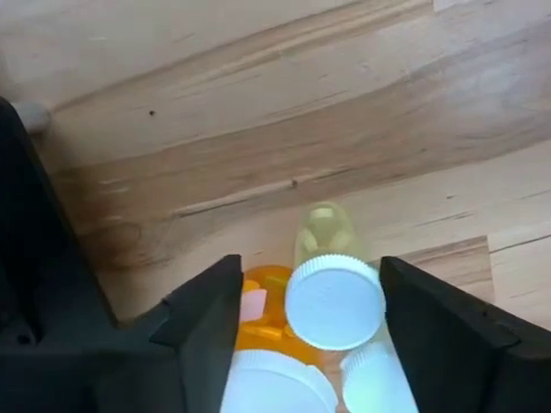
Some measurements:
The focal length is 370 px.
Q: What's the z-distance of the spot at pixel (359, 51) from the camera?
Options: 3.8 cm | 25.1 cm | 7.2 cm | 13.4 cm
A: 13.4 cm
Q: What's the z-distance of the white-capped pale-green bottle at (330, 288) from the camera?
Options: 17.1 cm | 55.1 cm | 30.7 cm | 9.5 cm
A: 9.5 cm
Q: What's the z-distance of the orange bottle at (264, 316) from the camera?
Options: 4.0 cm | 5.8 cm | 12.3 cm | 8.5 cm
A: 12.3 cm
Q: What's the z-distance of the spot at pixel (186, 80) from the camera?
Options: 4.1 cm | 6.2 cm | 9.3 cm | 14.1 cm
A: 14.1 cm
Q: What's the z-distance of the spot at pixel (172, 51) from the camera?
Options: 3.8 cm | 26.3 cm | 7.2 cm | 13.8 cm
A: 13.8 cm
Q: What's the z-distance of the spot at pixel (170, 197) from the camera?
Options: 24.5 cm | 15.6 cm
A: 15.6 cm
